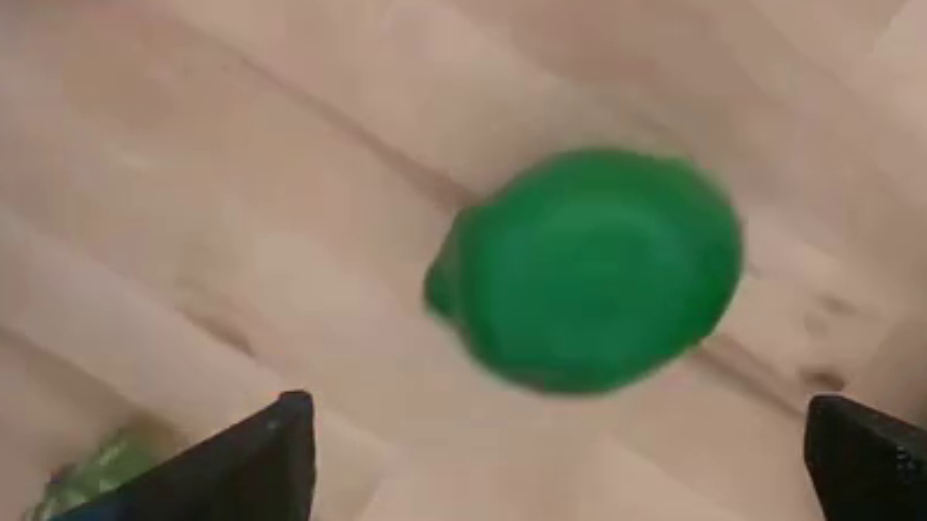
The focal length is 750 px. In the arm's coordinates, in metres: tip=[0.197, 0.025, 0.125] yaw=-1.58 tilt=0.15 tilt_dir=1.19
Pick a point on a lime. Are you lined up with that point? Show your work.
Lime: at (589, 267)
Going straight down, the gripper lands at: (590, 272)
Offset right in the image ≈ 0.000 m
Offset up in the image ≈ 0.001 m
Image right, in the arm's axes = (cos(yaw), sin(yaw)) = (cos(-1.58), sin(-1.58)) = (-0.009, -1.000)
Image up, in the arm's axes = (-sin(yaw), cos(yaw)) = (1.000, -0.009)
Move = offset right * image right + offset up * image up = 0.000 * (-0.009, -1.000) + 0.001 * (1.000, -0.009) = (0.001, 0.000) m
Goal = tip + move = (0.197, 0.025) + (0.001, 0.000) = (0.198, 0.025) m
Distance to move = sqrt(0.001^2 + 0.000^2) = 0.001 m
Lined up (within 0.02 m)? 0.001 < 0.02, so yes
